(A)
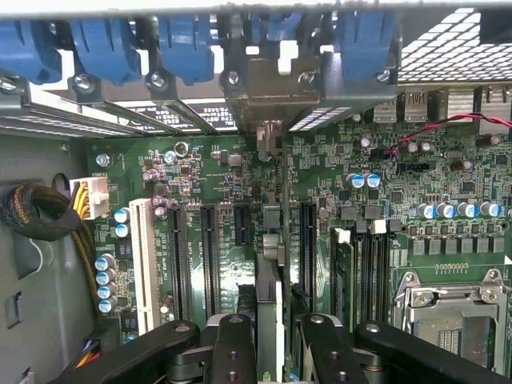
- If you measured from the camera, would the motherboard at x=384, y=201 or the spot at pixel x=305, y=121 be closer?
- The spot at pixel x=305, y=121
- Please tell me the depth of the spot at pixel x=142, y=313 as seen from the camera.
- 19.1 centimetres
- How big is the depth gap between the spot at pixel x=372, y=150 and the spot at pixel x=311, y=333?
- 9.6 centimetres
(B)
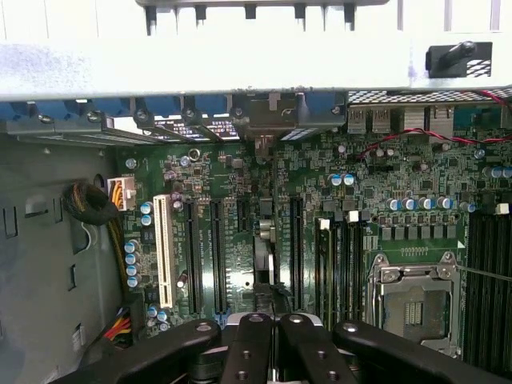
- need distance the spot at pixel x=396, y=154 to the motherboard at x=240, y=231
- 13.5 centimetres
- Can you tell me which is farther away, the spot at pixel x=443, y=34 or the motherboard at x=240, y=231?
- The motherboard at x=240, y=231
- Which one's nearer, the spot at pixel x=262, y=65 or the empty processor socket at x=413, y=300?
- The spot at pixel x=262, y=65
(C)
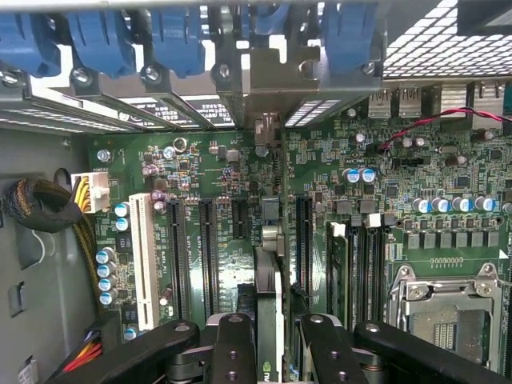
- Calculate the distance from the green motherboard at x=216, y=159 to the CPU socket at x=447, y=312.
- 18.3 centimetres
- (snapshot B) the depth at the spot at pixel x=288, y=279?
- 25.0 centimetres
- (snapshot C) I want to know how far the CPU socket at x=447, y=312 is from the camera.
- 20.8 centimetres
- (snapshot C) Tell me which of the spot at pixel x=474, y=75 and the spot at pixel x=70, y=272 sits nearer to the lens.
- The spot at pixel x=474, y=75
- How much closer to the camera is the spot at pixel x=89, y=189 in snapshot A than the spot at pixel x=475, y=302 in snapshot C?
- 3.4 centimetres
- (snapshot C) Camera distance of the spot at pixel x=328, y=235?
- 20.2 centimetres
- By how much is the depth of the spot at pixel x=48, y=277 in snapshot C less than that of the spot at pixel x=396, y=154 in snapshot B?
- 7.4 centimetres
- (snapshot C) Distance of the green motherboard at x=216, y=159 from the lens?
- 19.9 centimetres
